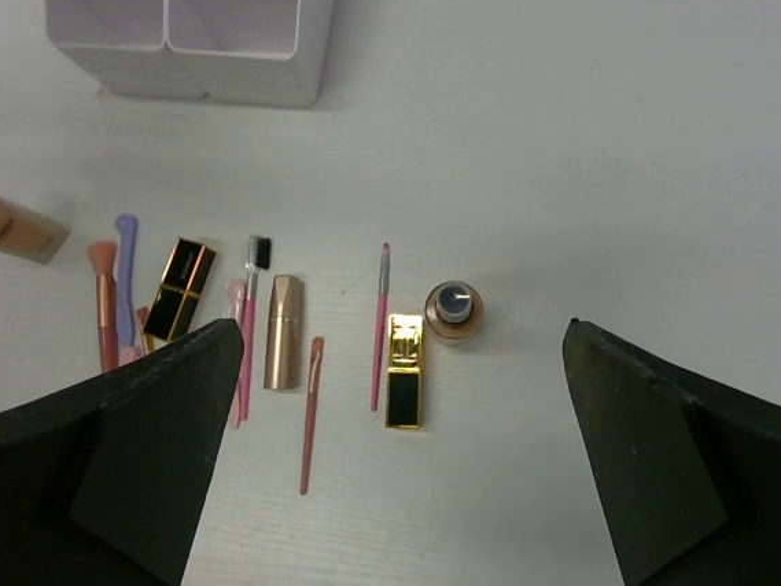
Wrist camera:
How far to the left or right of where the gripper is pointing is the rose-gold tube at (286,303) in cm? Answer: 8.0 to the left
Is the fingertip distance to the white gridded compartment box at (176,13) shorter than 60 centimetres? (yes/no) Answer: yes
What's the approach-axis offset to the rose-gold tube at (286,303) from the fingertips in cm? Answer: 14.0
